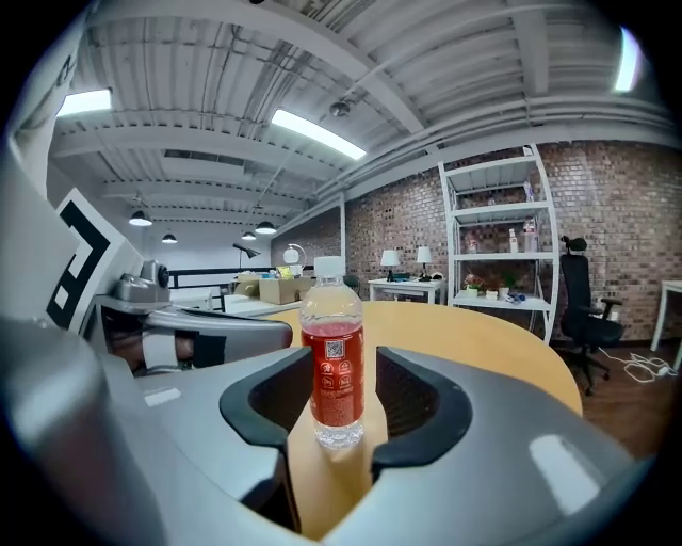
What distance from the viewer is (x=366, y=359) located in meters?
0.36

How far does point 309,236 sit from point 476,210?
4065 mm

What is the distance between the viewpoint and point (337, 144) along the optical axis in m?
1.61

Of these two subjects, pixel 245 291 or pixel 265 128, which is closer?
pixel 245 291

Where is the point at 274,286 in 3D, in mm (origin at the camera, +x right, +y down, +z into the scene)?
(-392, 103, 848)

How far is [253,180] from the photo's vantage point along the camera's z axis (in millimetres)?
2650

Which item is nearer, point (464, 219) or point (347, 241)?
point (464, 219)

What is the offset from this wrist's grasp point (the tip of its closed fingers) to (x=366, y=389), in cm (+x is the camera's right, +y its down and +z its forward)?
(4.7, 17.3, 14.7)

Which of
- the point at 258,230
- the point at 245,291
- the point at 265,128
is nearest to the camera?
the point at 245,291

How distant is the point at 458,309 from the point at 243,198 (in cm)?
464.9

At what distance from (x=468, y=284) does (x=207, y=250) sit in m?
6.48

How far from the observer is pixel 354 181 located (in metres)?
3.14

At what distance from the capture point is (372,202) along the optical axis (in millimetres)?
2860

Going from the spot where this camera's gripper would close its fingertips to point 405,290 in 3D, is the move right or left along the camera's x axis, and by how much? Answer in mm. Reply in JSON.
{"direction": "right", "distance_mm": 682}

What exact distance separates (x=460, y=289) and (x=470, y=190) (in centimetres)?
127.4

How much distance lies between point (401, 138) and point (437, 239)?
68.09 inches

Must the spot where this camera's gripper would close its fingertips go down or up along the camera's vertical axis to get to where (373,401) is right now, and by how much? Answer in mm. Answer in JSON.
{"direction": "down", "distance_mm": 171}

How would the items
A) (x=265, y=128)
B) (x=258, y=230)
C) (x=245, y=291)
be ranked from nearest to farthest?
(x=245, y=291) < (x=265, y=128) < (x=258, y=230)

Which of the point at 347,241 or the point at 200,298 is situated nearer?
the point at 200,298

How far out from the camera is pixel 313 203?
14.552 feet

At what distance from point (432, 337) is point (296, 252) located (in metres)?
1.23

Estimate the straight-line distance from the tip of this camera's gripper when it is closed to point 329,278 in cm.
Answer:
6.2

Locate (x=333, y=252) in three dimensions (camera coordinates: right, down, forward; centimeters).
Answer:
(-27.2, -37.5, 375.7)

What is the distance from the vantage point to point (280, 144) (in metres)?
2.19

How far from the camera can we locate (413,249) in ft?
7.59

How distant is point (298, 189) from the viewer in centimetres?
342.0

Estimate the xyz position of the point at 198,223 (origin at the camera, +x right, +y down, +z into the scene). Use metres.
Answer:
(-4.713, -1.442, 4.006)
